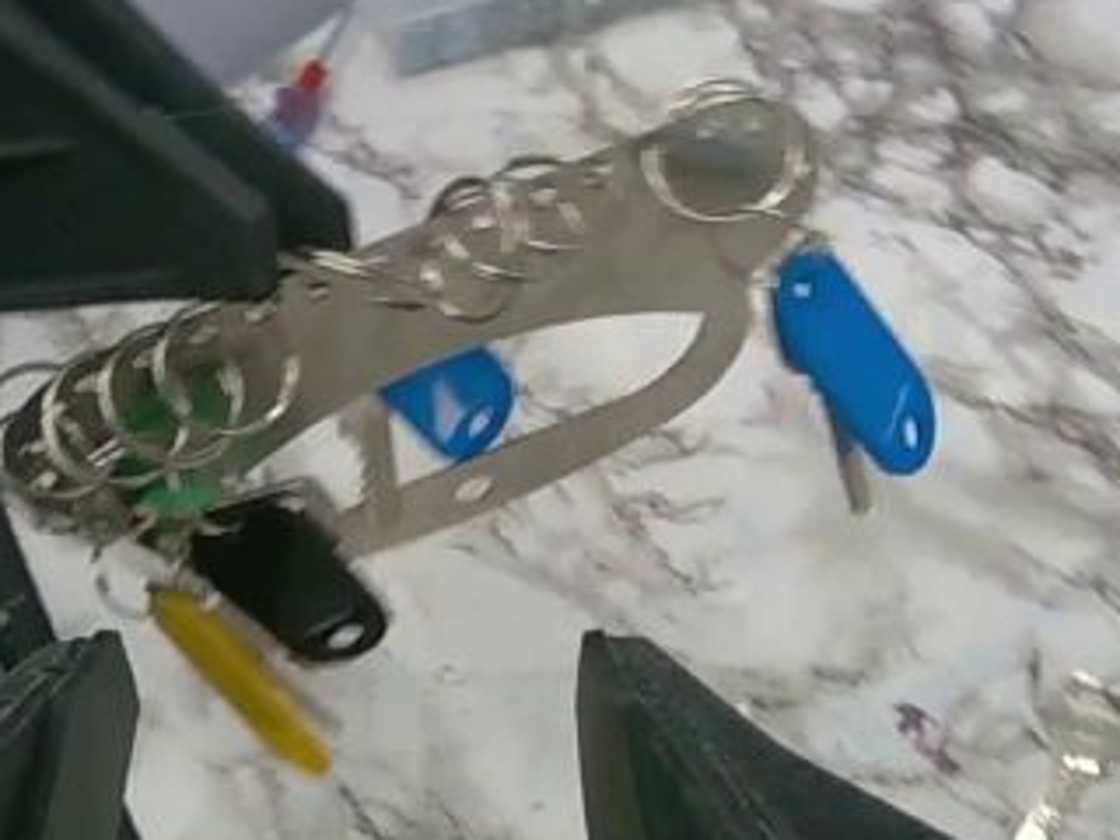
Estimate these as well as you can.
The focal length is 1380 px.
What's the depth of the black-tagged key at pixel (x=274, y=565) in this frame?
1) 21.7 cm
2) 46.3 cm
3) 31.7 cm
1
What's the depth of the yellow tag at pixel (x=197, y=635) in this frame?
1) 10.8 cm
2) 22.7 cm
2
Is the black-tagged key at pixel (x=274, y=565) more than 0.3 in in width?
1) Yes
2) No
1
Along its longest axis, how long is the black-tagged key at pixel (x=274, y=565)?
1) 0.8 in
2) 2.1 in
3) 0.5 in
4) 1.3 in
4
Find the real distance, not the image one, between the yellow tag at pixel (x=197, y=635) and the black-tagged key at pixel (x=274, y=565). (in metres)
0.021 m
